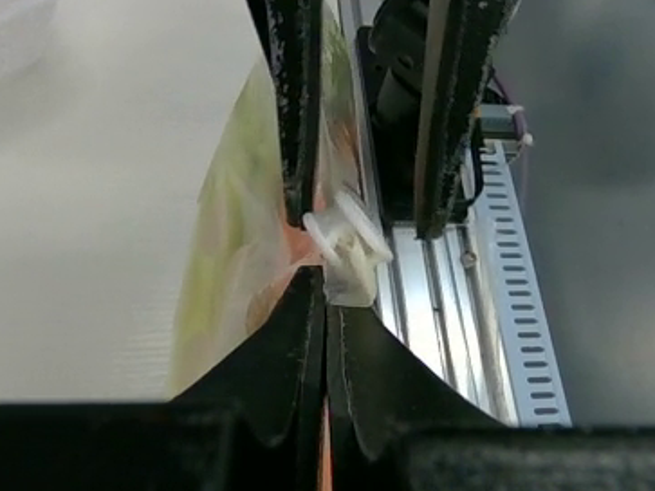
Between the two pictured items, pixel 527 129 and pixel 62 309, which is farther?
pixel 527 129

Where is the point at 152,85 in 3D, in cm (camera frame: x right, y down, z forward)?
(-14.2, -13.0, 56.4)

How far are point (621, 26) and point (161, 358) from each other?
0.558m

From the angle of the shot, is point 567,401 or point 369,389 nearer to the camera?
point 369,389

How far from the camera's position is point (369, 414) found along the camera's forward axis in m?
0.079

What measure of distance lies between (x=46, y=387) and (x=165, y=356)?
0.247 ft

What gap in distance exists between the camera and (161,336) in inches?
18.71

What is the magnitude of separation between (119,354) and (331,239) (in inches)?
14.49

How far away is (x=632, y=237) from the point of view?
586 millimetres

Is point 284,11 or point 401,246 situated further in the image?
point 401,246

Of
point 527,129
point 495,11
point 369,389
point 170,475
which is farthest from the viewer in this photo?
point 527,129

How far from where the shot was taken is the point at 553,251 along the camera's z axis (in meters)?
0.565

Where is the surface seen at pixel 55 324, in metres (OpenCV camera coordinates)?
(-0.179, 0.051, 0.465)

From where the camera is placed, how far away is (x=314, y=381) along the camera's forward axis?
9.2 centimetres

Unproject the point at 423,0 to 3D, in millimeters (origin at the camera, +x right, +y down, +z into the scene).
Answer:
(63, -161, 454)

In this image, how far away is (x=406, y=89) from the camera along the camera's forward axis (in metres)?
0.524

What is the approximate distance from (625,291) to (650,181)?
0.391ft

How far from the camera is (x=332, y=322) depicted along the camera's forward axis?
115 mm

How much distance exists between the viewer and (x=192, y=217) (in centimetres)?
51.9

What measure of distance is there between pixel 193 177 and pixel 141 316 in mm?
116

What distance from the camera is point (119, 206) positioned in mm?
511

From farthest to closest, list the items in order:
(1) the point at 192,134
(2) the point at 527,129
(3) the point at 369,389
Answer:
(2) the point at 527,129, (1) the point at 192,134, (3) the point at 369,389

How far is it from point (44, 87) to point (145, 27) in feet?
0.334
